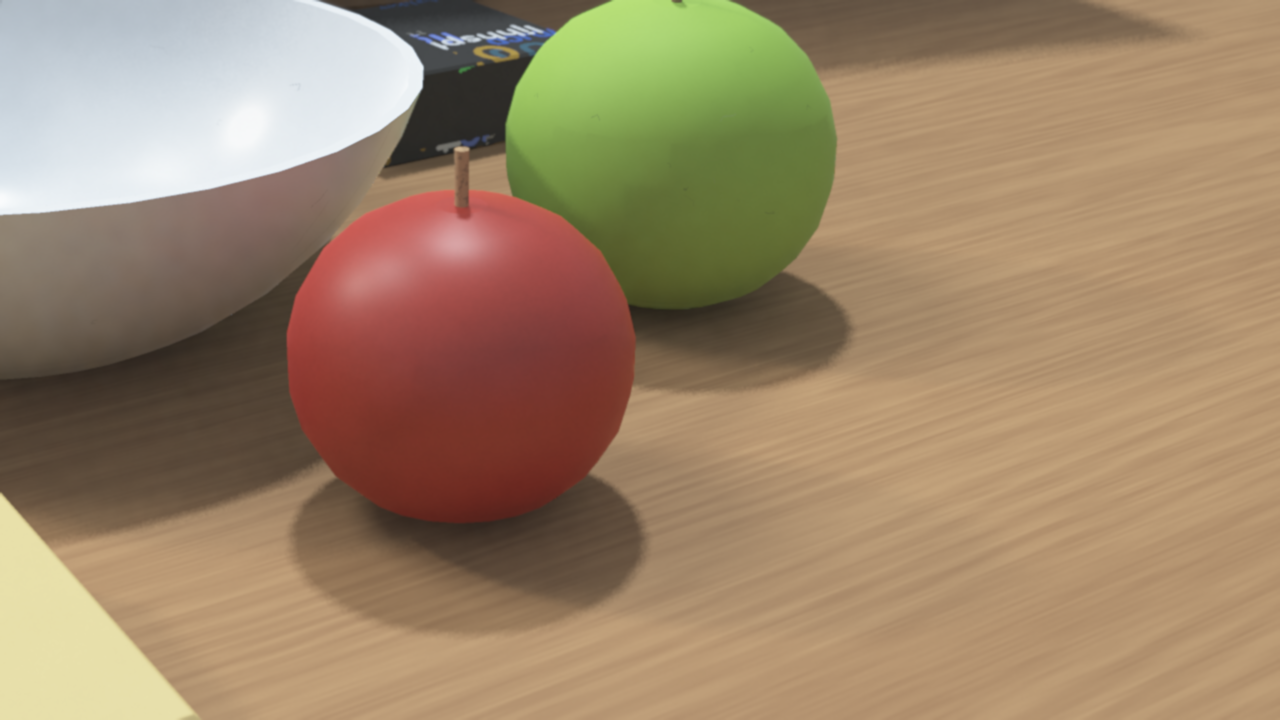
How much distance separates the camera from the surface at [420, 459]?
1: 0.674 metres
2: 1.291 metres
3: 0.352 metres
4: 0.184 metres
3
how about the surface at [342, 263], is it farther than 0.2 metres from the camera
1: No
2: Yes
2
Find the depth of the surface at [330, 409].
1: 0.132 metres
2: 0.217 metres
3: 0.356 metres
3
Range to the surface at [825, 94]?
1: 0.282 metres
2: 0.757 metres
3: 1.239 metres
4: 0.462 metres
4
